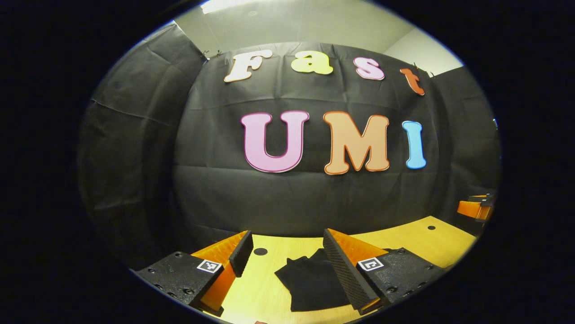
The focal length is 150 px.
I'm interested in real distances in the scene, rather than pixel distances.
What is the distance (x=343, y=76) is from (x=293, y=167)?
23.29 inches

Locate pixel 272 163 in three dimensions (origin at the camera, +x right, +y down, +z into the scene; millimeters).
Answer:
(-60, -3, 576)

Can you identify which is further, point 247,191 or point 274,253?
point 247,191

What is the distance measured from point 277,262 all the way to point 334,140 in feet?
1.830

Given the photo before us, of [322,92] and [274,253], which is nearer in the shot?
[274,253]

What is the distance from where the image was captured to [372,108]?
0.532 m

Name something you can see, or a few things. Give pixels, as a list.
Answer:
- desk [417,236]

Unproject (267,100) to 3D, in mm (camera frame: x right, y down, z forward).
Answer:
(-96, -336, 599)

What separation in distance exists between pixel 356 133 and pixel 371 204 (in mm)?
373

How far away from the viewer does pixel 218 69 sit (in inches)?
25.83

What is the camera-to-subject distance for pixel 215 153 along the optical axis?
59.9cm

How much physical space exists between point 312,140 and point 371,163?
284 millimetres

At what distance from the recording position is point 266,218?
0.568 metres

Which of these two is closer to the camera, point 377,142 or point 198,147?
point 377,142

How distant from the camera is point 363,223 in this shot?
1.821 ft

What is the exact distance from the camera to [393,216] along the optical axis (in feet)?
1.702

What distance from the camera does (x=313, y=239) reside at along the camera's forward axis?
52.8cm

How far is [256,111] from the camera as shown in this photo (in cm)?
60.0
